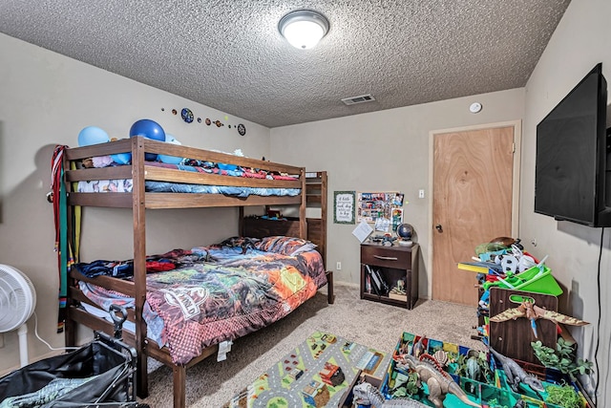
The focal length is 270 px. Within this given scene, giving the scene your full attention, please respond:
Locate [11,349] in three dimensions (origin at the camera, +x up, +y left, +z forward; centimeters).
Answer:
(-108, 218, 203)

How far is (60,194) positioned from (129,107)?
1.06m

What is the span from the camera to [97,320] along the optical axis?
6.61 feet

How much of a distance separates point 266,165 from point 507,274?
2.25 m

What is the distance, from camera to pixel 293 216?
14.3 feet

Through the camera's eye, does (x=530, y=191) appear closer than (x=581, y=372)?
No

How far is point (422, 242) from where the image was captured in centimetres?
349

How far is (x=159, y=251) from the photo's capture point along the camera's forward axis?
300 cm

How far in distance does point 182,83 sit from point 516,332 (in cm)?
334

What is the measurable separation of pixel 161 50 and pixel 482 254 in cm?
304

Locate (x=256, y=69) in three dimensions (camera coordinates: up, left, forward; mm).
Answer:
(1236, 451, 2510)

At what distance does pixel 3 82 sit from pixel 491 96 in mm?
4453

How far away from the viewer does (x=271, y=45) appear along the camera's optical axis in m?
2.12

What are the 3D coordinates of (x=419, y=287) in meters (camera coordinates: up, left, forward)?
(-1.07, -1.47, 3.52)

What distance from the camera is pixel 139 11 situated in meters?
1.75

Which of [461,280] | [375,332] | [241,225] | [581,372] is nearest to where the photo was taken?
[581,372]

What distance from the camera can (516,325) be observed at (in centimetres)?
139

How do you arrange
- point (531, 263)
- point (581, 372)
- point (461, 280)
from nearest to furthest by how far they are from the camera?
1. point (581, 372)
2. point (531, 263)
3. point (461, 280)

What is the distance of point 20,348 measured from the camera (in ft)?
6.33

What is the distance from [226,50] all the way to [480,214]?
313cm

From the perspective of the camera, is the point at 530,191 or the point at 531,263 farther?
the point at 530,191

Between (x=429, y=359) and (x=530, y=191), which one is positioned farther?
(x=530, y=191)

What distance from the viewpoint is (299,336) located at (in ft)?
8.34
